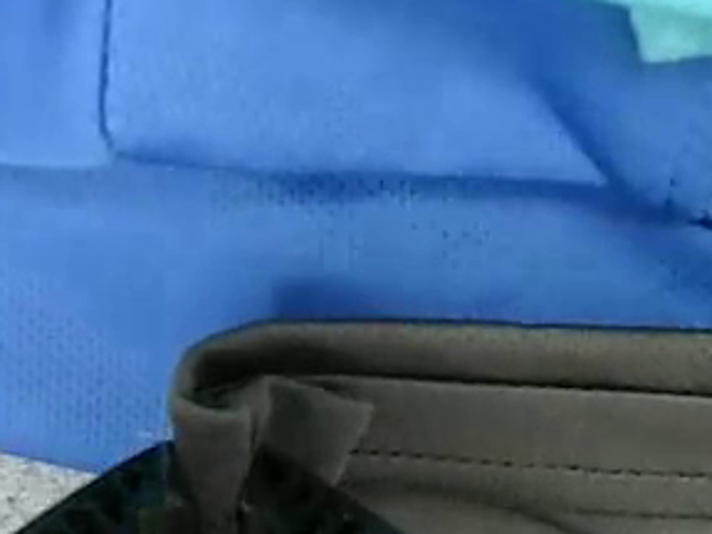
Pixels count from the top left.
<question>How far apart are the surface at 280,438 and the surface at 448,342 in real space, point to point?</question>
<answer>around 2.3cm</answer>
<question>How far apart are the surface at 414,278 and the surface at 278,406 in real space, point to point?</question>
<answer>around 2.2cm</answer>
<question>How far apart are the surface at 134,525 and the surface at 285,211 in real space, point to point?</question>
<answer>around 4.0cm</answer>
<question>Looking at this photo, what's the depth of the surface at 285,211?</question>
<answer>around 12.9cm</answer>
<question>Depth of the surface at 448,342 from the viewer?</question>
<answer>around 13.2cm</answer>
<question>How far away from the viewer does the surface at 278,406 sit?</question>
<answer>around 12.6cm</answer>
